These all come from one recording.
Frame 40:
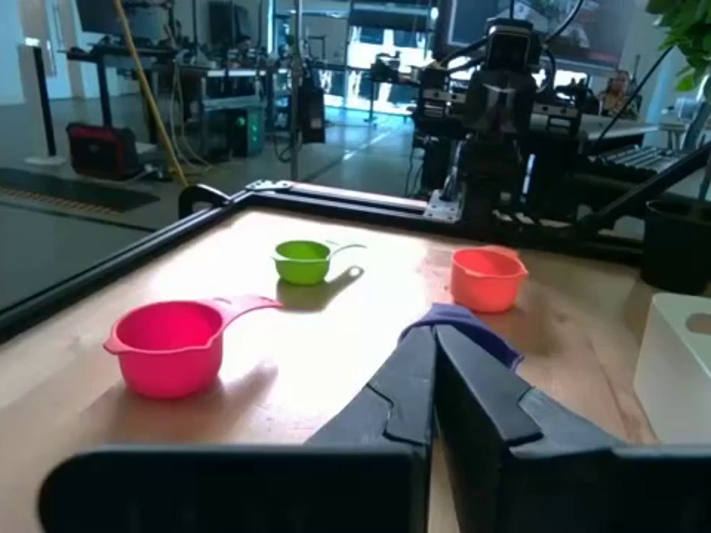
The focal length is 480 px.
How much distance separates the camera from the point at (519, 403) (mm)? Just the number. 68
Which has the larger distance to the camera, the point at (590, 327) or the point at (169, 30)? point at (169, 30)
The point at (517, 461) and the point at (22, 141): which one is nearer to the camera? point at (517, 461)
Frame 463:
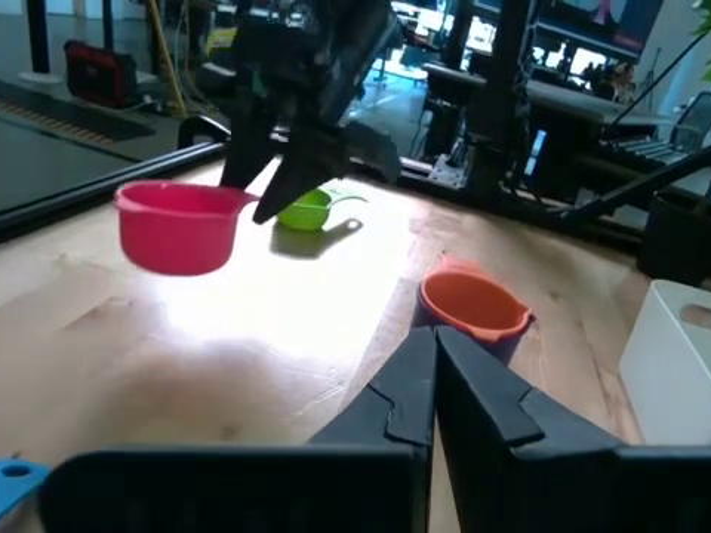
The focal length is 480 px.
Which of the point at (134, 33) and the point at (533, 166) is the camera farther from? point at (134, 33)
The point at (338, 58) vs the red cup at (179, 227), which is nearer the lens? red cup at (179, 227)
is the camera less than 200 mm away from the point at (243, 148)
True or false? False.
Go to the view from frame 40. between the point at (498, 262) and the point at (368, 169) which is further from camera point at (368, 169)
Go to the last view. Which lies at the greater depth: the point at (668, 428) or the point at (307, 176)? point at (307, 176)
